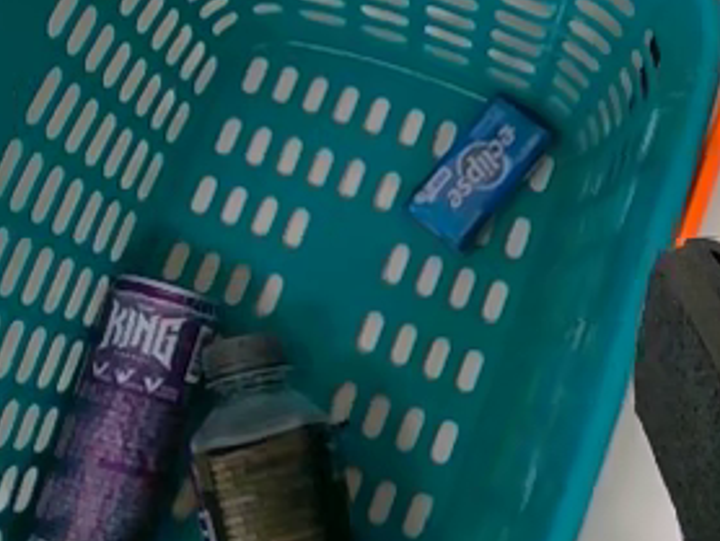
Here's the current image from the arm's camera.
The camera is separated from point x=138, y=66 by 18 inches.
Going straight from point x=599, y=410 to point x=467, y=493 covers 7 inches.
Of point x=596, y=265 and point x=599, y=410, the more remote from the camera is point x=596, y=265.
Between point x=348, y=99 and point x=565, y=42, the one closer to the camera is point x=565, y=42.
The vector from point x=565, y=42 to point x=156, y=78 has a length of 8 inches.
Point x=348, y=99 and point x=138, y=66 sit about 5 inches from each other.
